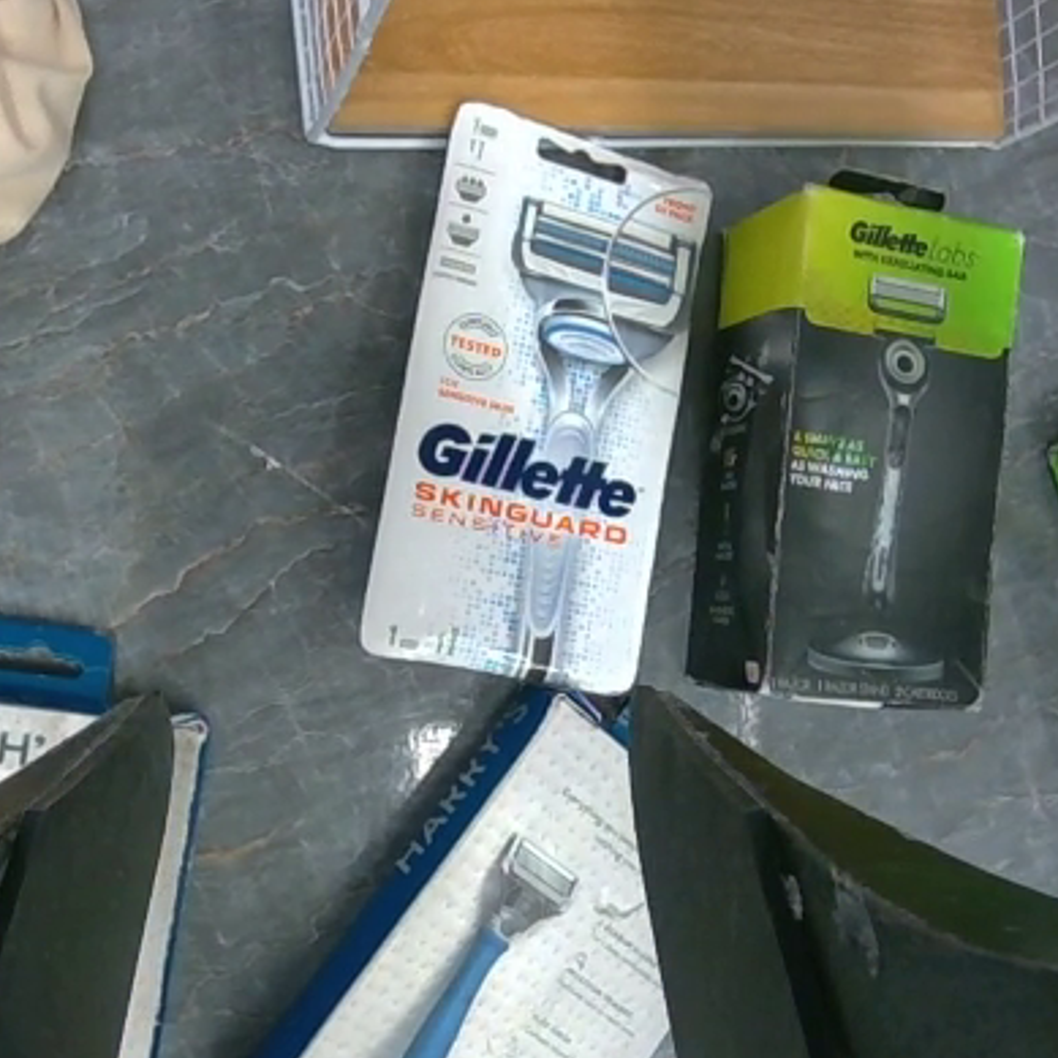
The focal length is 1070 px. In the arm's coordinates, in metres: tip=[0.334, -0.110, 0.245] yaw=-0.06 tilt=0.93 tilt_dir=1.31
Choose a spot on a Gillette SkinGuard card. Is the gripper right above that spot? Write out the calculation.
Gillette SkinGuard card: at (518, 526)
Spot straight below the gripper: (232, 652)
Gap right in the picture ≈ 0.099 m
Gap up in the picture ≈ 0.044 m
Picture right, in the arm's axes = (cos(yaw), sin(yaw)) = (cos(-0.06), sin(-0.06)) = (0.998, -0.060)
Picture up, in the arm's axes = (-sin(yaw), cos(yaw)) = (0.060, 0.998)
Move = gap right * picture right + gap up * picture up = 0.099 * (0.998, -0.060) + 0.044 * (0.060, 0.998) = (0.101, 0.038) m
Target = tip + move = (0.334, -0.110) + (0.101, 0.038) = (0.435, -0.072) m
Distance to move = sqrt(0.101^2 + 0.038^2) = 0.108 m
Lined up (within 0.02 m)? 0.108 >= 0.02, so no
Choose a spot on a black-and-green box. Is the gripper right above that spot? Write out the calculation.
Black-and-green box: at (868, 303)
Spot straight below the gripper: (232, 652)
Gap right in the picture ≈ 0.222 m
Gap up in the picture ≈ 0.125 m
Picture right, in the arm's axes = (cos(yaw), sin(yaw)) = (cos(-0.06), sin(-0.06)) = (0.998, -0.060)
Picture up, in the arm's axes = (-sin(yaw), cos(yaw)) = (0.060, 0.998)
Move = gap right * picture right + gap up * picture up = 0.222 * (0.998, -0.060) + 0.125 * (0.060, 0.998) = (0.229, 0.111) m
Target = tip + move = (0.334, -0.110) + (0.229, 0.111) = (0.563, 0.001) m
Distance to move = sqrt(0.229^2 + 0.111^2) = 0.254 m
Lined up (within 0.02 m)? 0.254 >= 0.02, so no
